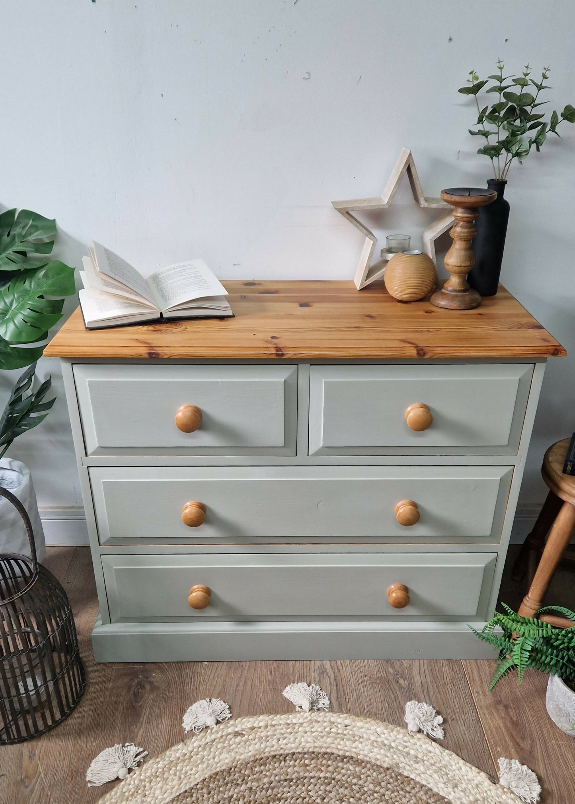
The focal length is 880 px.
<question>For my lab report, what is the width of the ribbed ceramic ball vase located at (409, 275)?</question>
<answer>10 centimetres</answer>
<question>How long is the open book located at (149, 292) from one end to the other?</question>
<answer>27 centimetres</answer>
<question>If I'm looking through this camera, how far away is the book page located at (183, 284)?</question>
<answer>171 centimetres</answer>
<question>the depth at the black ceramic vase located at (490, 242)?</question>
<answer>174 centimetres</answer>
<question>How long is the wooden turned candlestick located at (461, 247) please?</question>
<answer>23 centimetres</answer>
